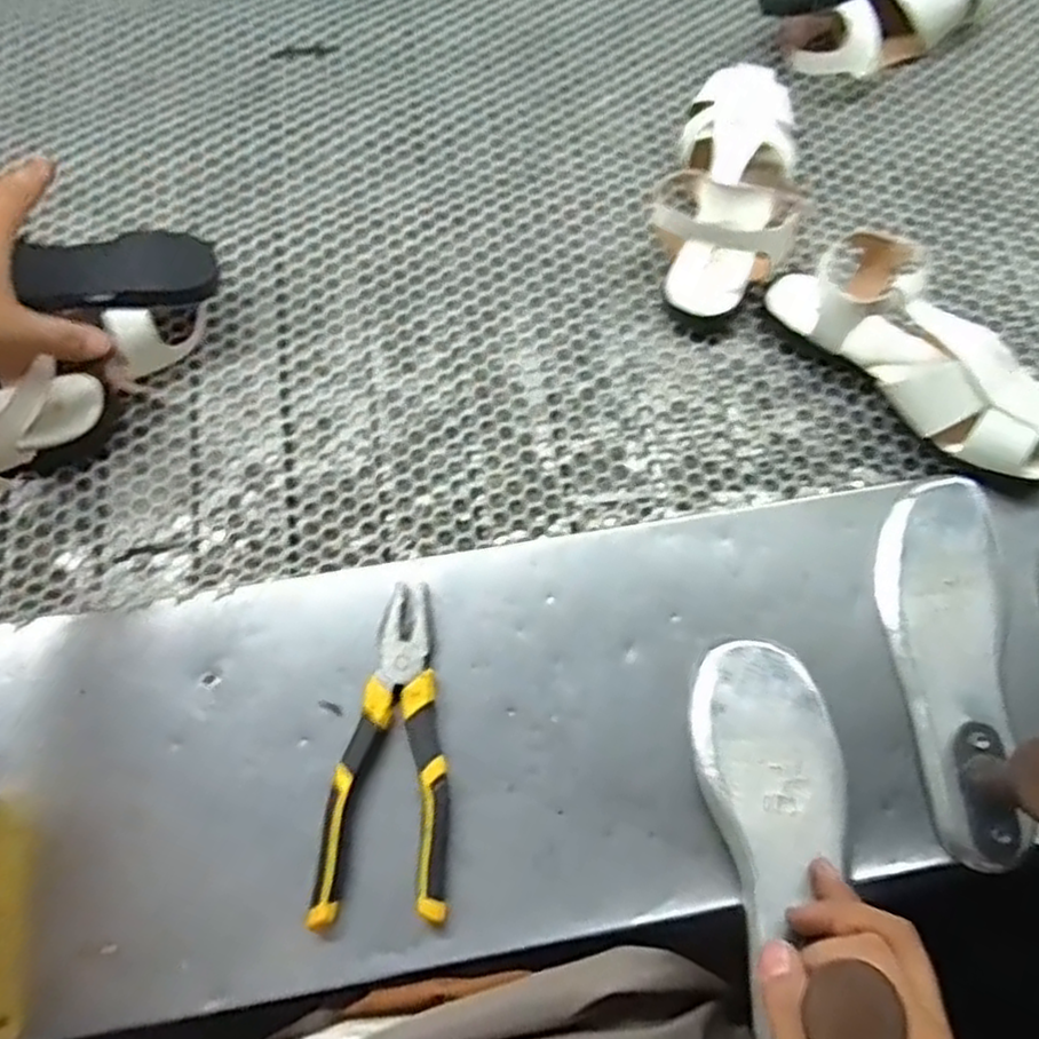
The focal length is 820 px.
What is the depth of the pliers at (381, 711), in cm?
49.7
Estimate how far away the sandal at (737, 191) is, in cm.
66.2
